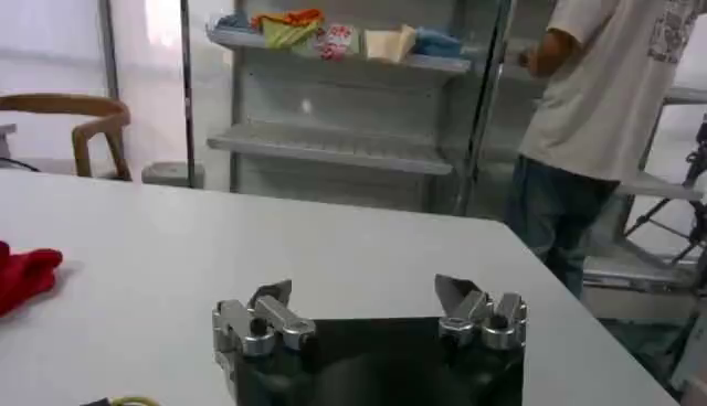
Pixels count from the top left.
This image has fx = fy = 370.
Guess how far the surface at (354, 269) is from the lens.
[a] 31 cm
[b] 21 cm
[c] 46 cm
c
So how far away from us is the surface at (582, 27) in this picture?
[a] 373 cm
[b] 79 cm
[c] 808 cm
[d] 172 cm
b
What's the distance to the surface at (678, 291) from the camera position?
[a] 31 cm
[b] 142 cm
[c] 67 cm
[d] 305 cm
b
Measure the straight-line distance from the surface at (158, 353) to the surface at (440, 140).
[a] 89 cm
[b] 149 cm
b
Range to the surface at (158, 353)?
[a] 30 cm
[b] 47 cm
a
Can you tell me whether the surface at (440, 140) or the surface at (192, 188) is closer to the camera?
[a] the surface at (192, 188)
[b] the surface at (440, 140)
a
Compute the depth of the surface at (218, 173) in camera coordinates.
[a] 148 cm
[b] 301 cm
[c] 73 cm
a
